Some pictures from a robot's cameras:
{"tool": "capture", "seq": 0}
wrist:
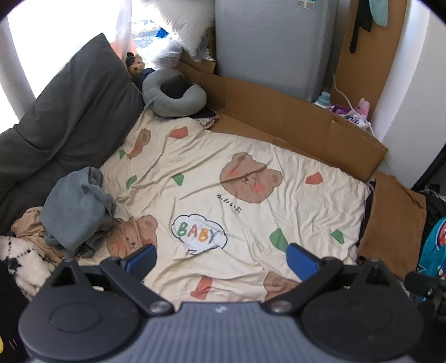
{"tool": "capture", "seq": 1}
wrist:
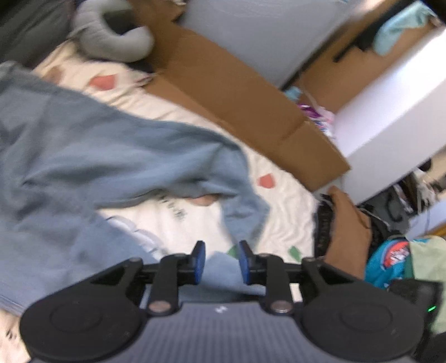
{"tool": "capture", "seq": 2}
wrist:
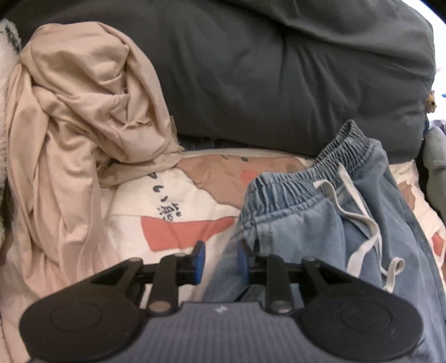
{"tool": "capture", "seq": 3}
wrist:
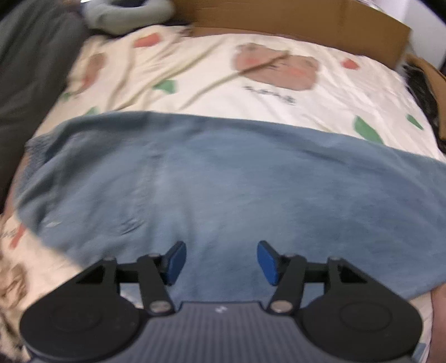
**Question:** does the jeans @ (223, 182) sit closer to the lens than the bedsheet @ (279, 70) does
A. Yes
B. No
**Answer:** A.

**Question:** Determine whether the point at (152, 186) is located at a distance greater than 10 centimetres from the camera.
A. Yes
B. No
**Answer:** A.

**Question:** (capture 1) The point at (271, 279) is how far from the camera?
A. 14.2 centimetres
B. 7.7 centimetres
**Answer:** B.

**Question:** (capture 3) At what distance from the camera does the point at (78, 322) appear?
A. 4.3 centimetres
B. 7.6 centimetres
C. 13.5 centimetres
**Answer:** A.

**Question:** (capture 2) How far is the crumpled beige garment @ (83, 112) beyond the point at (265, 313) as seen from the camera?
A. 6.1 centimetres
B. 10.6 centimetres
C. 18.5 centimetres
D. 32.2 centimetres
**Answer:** A.

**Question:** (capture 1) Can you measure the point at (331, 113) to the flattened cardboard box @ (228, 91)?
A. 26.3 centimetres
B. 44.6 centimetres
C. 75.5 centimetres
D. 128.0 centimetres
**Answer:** B.

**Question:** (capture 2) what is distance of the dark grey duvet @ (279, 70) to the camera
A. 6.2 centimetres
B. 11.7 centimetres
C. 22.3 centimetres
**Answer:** C.

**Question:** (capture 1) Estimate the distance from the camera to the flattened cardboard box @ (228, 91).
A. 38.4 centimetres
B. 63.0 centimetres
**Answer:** B.

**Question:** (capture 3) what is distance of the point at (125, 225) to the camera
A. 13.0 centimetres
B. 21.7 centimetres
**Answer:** B.

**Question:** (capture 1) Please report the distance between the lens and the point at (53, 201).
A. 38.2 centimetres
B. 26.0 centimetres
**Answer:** B.

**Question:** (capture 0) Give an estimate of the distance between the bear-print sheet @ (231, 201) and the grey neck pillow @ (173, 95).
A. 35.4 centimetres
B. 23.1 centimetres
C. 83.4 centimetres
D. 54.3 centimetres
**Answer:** D.

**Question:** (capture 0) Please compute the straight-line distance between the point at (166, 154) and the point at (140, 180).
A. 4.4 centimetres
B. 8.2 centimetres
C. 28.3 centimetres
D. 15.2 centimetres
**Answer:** D.

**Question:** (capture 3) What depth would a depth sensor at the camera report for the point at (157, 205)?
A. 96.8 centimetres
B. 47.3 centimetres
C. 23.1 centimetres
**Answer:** C.

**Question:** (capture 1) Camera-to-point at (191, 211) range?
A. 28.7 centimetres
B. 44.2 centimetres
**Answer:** B.

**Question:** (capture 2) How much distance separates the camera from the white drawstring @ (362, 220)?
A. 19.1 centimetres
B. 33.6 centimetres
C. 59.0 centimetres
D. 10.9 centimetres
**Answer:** A.

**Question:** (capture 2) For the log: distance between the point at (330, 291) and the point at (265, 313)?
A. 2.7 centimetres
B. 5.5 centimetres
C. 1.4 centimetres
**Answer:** A.

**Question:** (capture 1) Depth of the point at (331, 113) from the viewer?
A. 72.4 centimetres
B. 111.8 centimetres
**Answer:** A.

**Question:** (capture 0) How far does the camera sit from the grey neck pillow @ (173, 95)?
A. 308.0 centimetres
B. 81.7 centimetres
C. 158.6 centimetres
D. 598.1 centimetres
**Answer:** B.

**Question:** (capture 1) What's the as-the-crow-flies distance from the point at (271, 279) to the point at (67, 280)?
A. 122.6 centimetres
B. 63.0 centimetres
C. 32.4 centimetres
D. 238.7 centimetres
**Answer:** C.

